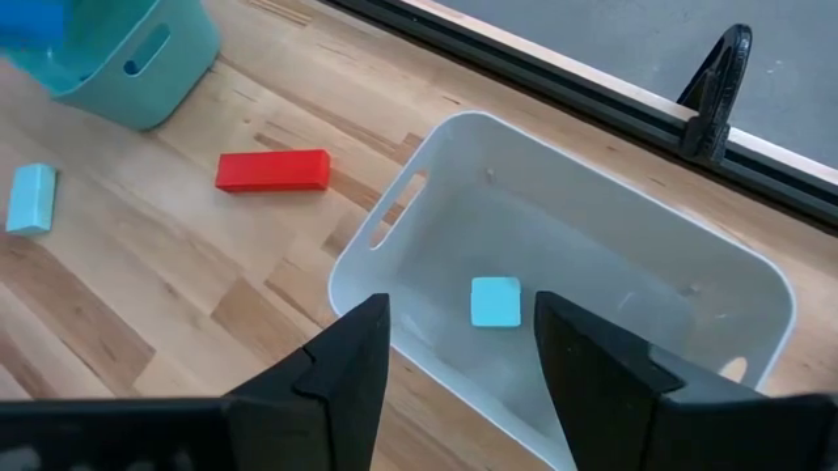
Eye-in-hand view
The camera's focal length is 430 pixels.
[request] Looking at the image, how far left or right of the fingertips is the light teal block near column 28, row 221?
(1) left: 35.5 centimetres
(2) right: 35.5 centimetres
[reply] (1) left: 35.5 centimetres
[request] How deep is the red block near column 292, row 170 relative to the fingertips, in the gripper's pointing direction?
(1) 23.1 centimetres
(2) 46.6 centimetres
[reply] (1) 23.1 centimetres
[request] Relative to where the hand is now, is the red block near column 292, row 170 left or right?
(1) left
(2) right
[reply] (1) left
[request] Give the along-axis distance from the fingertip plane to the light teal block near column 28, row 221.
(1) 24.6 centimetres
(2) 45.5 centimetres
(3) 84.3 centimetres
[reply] (1) 24.6 centimetres
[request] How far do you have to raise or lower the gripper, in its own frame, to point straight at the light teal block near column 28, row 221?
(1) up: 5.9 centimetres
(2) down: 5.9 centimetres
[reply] (2) down: 5.9 centimetres
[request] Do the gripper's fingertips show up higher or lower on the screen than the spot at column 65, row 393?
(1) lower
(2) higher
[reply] (2) higher
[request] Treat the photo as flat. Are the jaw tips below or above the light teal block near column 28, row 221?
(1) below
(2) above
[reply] (1) below
